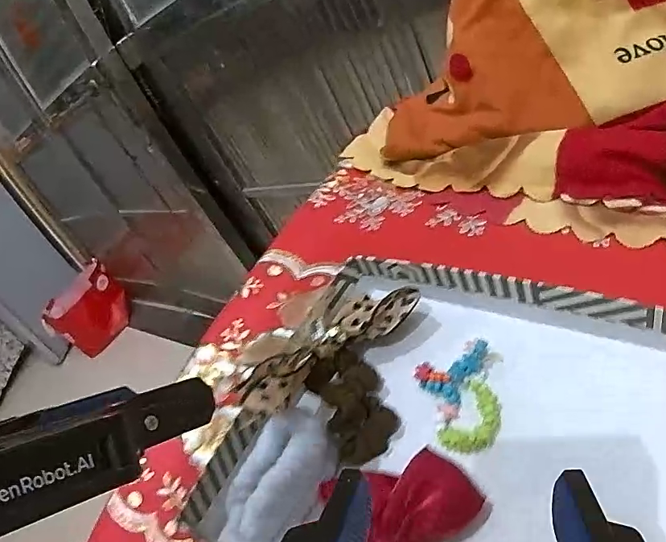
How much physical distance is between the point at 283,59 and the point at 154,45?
1.204ft

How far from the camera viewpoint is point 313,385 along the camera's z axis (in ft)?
0.977

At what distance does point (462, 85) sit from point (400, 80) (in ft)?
1.062

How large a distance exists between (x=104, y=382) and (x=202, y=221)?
1.267 meters

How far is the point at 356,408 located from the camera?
0.285 metres

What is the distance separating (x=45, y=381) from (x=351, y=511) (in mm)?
3024

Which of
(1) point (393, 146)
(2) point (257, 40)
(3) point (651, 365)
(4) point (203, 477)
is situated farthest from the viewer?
(2) point (257, 40)

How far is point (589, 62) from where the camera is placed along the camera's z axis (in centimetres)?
38.2

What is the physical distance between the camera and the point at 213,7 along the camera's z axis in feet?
2.728

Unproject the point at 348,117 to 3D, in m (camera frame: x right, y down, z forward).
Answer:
(0.018, -0.283, 0.887)

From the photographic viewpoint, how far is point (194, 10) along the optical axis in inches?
33.75

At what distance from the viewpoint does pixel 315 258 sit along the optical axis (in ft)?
1.535

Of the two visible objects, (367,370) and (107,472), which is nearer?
(107,472)

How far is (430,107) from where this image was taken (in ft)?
1.702

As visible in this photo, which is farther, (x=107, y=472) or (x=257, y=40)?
(x=257, y=40)

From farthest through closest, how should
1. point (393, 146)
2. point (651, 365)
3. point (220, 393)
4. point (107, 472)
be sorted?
point (393, 146), point (220, 393), point (651, 365), point (107, 472)

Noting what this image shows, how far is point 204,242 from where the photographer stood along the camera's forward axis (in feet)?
4.737

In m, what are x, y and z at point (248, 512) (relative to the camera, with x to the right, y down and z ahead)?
(-0.052, 0.129, 0.249)

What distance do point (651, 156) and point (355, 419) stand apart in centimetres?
29.8

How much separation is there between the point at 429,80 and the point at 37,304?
2558 millimetres

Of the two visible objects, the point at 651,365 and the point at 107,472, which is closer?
the point at 107,472

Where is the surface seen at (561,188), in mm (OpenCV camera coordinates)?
(181, -73, 371)

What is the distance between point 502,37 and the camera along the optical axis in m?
0.420
